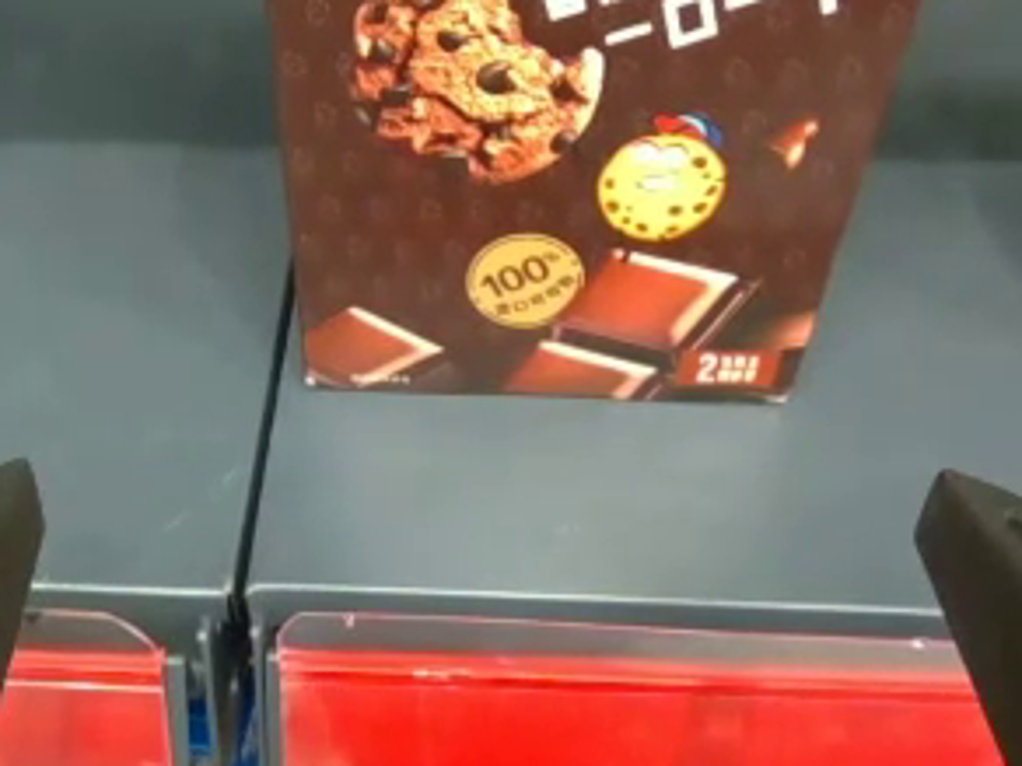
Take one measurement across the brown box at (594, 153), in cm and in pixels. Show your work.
Real size ~ 9.2 cm
Edges: (285, 153), (866, 153)
Size in pixels = 866 - 285 = 581 px
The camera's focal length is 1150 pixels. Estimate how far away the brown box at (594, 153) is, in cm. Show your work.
Distance from the camera = focal length * real size / size in pixels = 1150 * 9.2 / 581 = 18.2 cm
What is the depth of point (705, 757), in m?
0.193
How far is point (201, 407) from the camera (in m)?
0.216
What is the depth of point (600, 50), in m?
0.170
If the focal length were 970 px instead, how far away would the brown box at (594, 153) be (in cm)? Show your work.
Distance from the camera = focal length * real size / size in pixels = 970 * 9.2 / 581 = 15.4 cm
